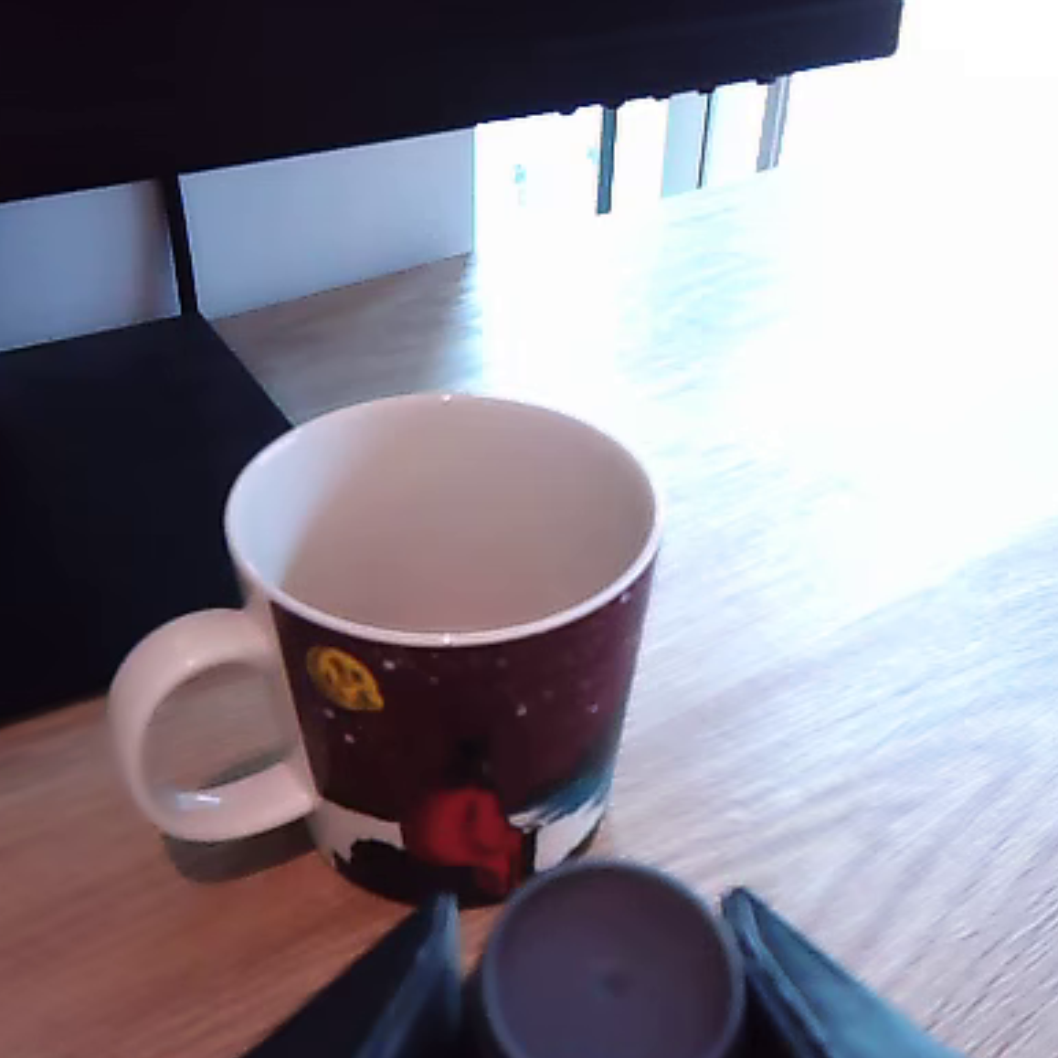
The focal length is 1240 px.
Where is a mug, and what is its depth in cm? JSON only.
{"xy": [445, 659], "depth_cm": 20.6}
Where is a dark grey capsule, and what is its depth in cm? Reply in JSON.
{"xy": [607, 1010], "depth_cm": 10.6}
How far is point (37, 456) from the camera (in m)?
0.376
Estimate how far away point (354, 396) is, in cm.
42.3
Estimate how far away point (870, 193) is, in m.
0.588
